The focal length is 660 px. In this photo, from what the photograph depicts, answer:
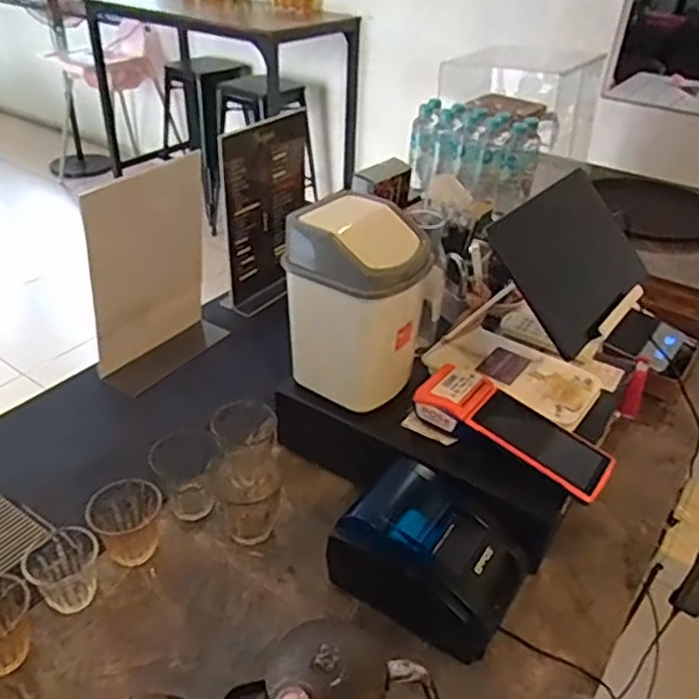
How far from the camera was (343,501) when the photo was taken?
829mm

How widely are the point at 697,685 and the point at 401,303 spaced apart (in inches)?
55.31

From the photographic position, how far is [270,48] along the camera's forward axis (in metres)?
2.48

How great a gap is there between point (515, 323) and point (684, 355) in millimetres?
305

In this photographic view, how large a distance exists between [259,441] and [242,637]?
22.6 cm

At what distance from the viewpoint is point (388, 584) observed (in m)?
0.65

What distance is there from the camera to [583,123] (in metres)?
1.67

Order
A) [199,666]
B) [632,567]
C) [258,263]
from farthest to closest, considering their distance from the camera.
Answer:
[258,263] → [632,567] → [199,666]

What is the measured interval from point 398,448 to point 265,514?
0.17 metres

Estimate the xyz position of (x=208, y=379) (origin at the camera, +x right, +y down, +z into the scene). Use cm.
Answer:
(-22.6, 4.9, 105.5)

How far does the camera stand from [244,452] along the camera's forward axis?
31.19 inches

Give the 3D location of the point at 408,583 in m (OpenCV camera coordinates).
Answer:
(0.057, 0.225, 0.632)

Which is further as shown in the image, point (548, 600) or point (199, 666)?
point (548, 600)

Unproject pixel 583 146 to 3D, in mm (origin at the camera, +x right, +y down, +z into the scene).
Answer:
(636, -550, 1786)

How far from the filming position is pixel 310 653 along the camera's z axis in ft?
1.63

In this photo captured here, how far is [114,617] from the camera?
2.194ft

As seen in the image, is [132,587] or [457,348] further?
[457,348]

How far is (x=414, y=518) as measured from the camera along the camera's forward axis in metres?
0.70

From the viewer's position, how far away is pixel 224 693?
1.949ft

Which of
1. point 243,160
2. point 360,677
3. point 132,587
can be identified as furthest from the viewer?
point 243,160

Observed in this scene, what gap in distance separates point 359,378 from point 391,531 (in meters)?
0.19

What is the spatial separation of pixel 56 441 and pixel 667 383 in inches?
34.69
